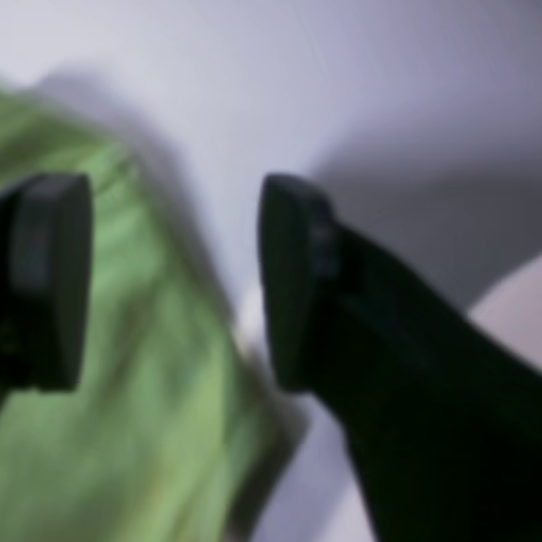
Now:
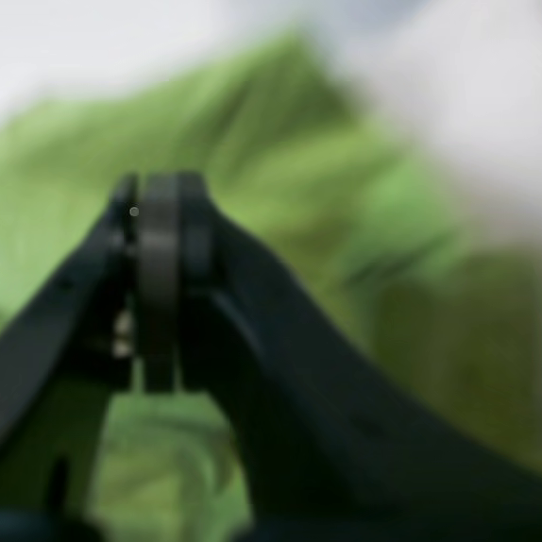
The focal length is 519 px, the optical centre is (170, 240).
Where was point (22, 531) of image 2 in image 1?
on the gripper
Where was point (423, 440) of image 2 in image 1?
on the gripper
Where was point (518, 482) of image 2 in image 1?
on the gripper
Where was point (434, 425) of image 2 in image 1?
on the gripper
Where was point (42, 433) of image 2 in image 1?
on the gripper
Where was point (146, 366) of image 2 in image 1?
on the gripper
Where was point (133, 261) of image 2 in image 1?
on the gripper
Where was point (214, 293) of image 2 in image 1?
on the gripper
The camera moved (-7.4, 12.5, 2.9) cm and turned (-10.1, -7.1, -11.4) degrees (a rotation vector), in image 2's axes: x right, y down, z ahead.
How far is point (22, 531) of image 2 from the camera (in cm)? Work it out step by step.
Same point in image 1: it moves with the camera, so can't triangulate
Estimated depth ~ 3.9 cm
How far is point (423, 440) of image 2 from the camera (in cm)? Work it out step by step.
Same point in image 1: it moves with the camera, so can't triangulate
Estimated depth ~ 5.6 cm
